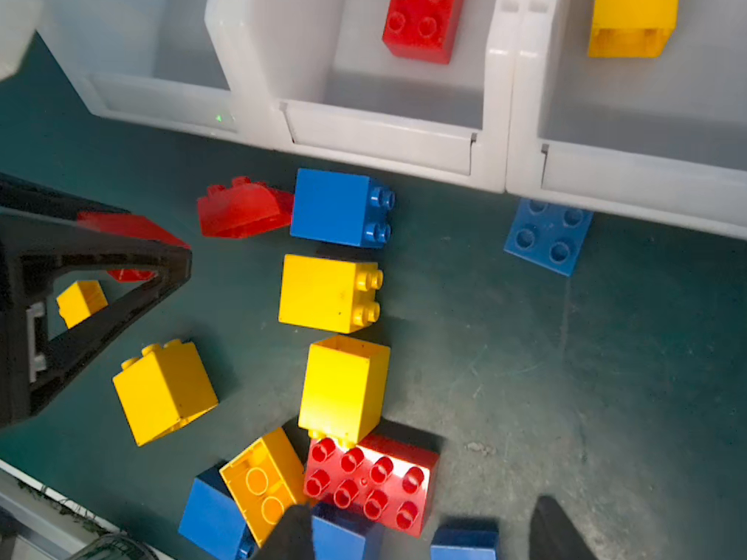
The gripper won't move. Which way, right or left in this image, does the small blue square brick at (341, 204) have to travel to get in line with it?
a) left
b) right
b
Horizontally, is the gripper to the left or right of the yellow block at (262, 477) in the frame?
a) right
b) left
a
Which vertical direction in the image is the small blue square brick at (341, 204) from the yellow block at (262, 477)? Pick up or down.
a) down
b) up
b
